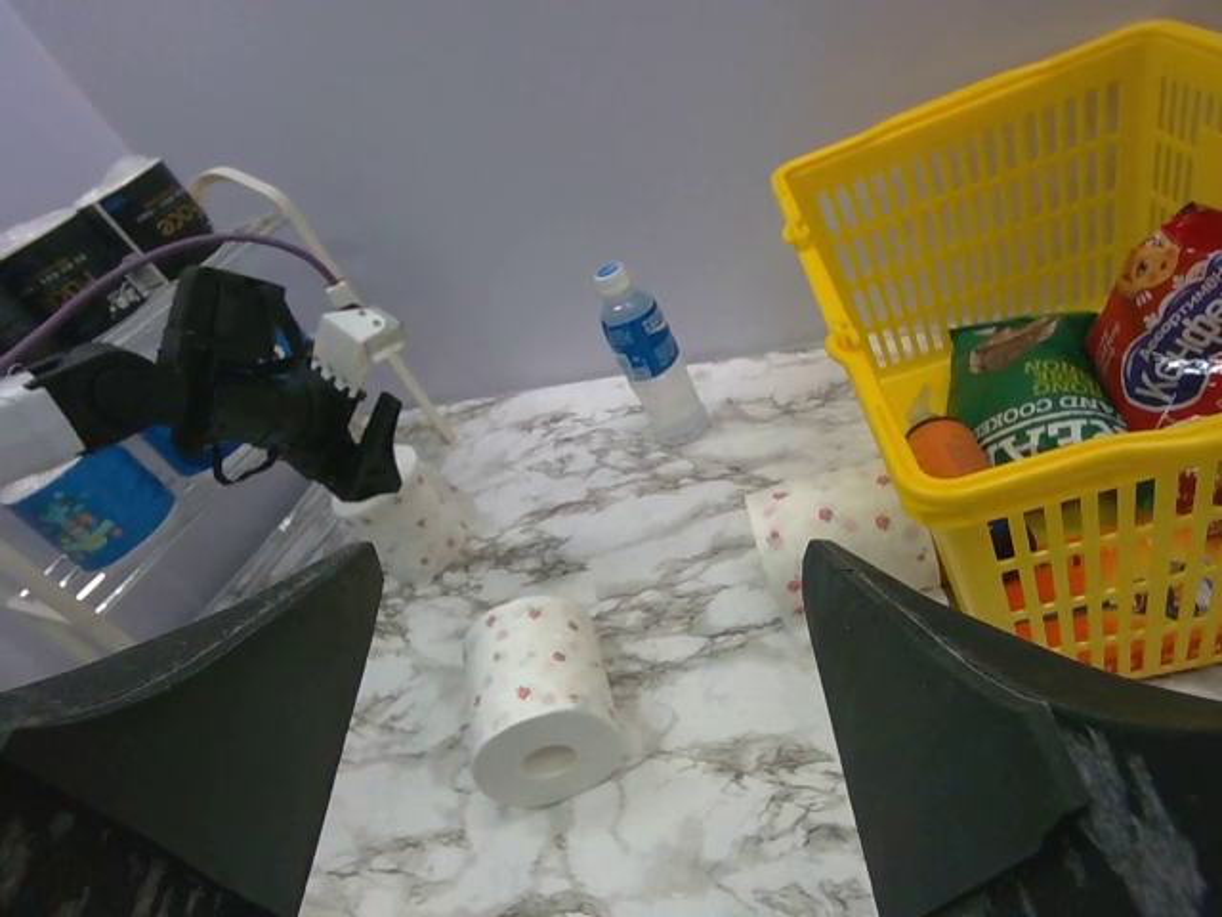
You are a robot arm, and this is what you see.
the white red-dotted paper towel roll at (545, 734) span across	99 mm
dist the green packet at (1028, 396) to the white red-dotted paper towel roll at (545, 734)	435 mm
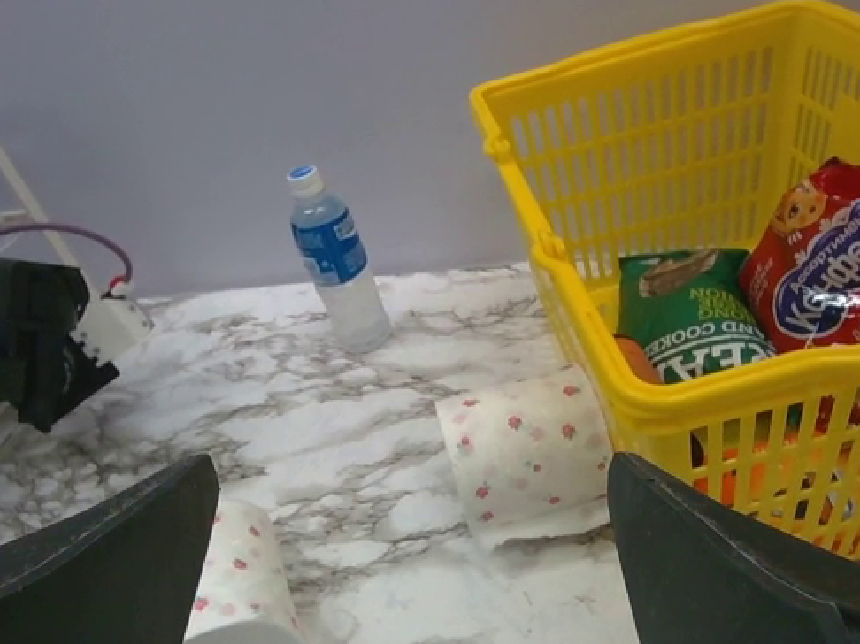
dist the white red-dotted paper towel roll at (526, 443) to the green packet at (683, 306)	203 mm
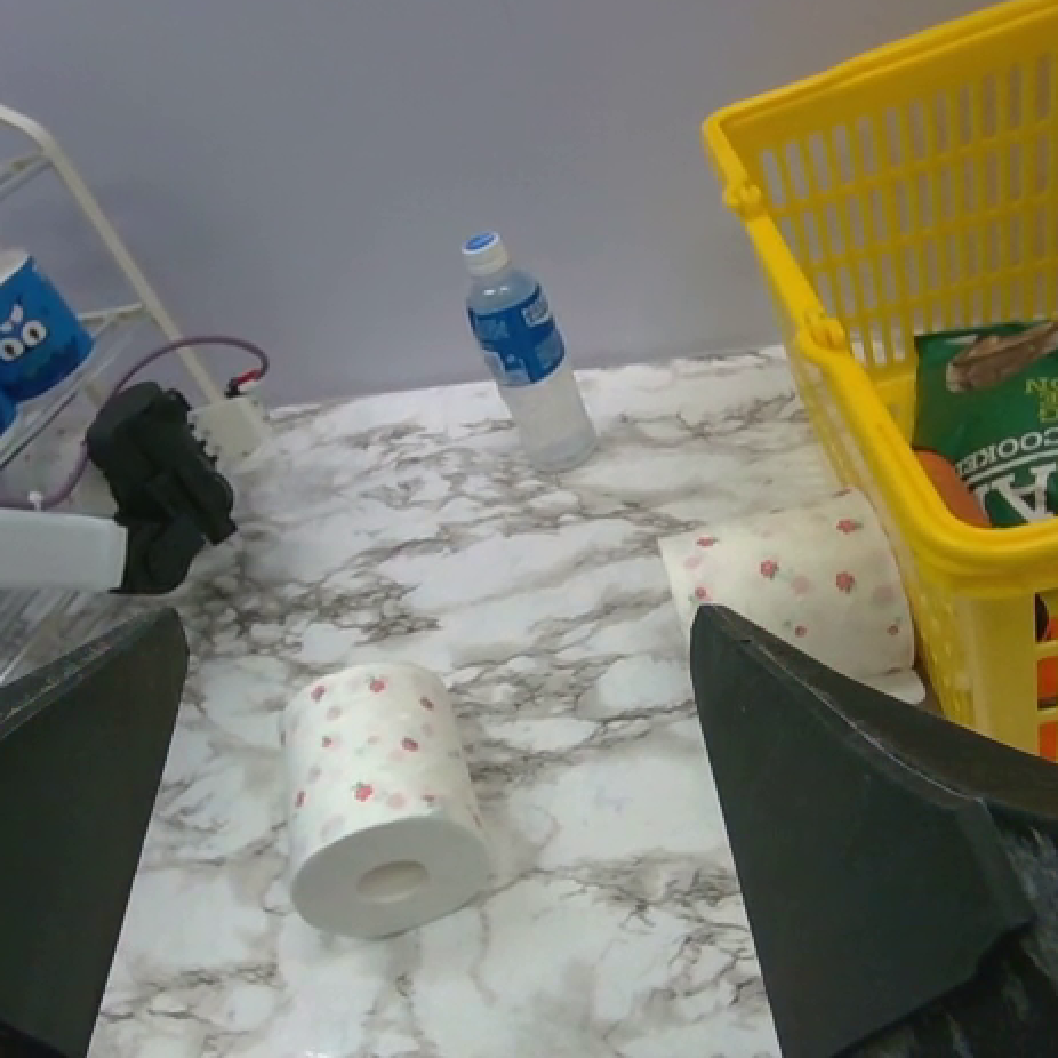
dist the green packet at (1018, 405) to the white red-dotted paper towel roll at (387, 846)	445 mm
